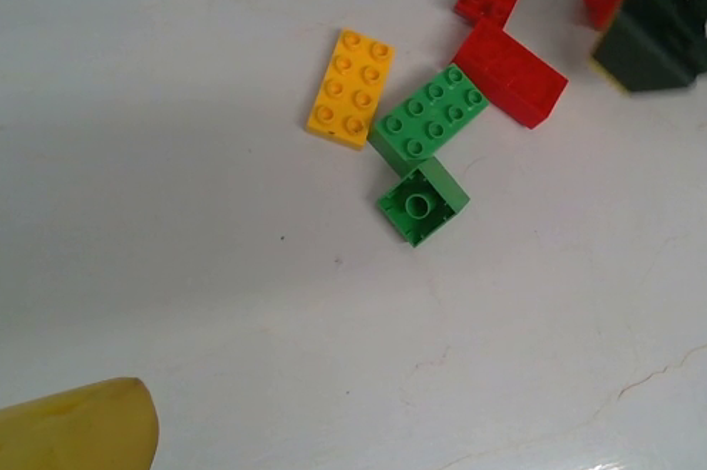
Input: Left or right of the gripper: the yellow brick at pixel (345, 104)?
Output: left
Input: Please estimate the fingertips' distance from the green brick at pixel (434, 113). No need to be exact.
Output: 22cm
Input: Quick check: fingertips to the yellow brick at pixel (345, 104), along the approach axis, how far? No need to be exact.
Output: 22cm
